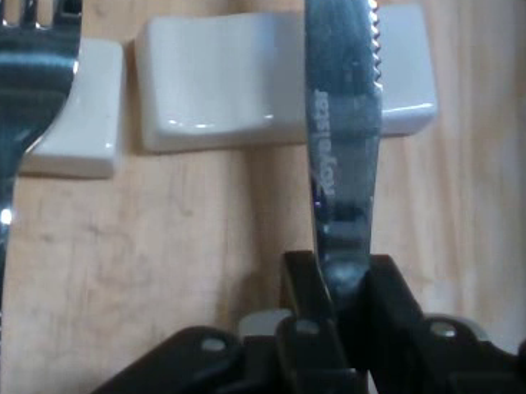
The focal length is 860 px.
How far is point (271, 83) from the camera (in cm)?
21.6
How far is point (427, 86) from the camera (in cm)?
22.0
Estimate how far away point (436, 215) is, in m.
0.227
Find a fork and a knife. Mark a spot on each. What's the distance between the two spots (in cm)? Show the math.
Fork: at (7, 75), depth ≈ 20.2 cm
Knife: at (343, 47), depth ≈ 17.6 cm
Offset across the image ≈ 7.3 cm
Depth offset = 20.2 - 17.6 = 2.6 cm
Straight-line distance = √(offset across the image² + depth offset²) = √(7.3² + 2.6²) = 7.7 cm
